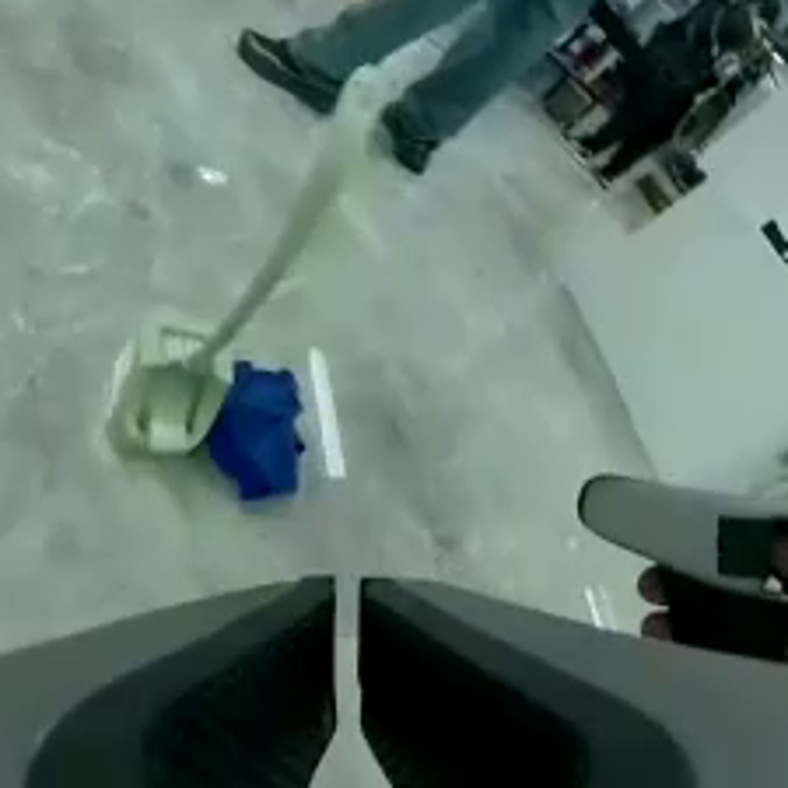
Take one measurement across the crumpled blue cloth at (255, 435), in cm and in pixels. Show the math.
Real size: about 14.2 cm
Edge pixels: (255, 365), (255, 499)
Apparent size = 499 - 365 = 134 px
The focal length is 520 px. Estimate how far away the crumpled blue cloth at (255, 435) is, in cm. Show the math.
Distance = focal length * real size / apparent size = 520 * 14.2 / 134 = 55.1 cm
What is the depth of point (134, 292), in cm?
61.1
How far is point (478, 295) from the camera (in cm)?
115.8
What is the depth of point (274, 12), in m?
1.410
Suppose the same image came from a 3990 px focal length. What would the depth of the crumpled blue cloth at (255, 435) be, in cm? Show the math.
Distance = focal length * real size / apparent size = 3990 * 14.2 / 134 = 422.8 cm
